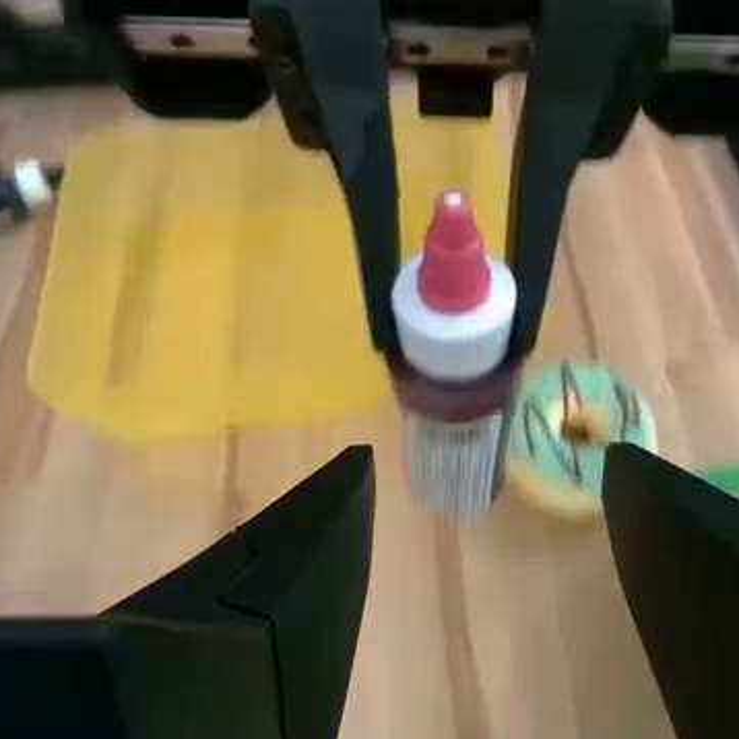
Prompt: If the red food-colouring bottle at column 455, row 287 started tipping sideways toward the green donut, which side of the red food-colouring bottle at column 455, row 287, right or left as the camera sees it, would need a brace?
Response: Right

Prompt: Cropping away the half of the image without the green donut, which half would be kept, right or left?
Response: Right

